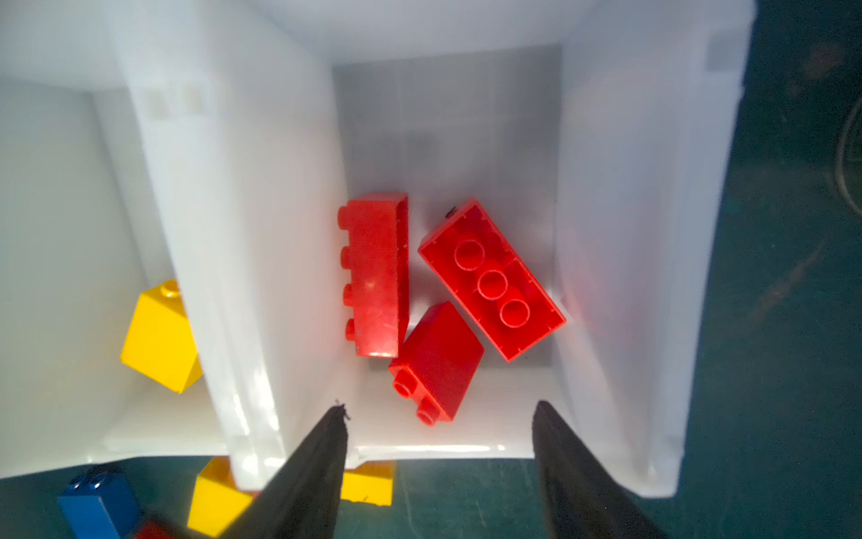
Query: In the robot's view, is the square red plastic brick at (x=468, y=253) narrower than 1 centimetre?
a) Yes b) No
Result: b)
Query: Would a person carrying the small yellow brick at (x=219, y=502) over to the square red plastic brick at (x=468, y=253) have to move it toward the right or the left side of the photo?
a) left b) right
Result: b)
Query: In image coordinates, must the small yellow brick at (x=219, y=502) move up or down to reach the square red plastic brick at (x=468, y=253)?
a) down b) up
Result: b)
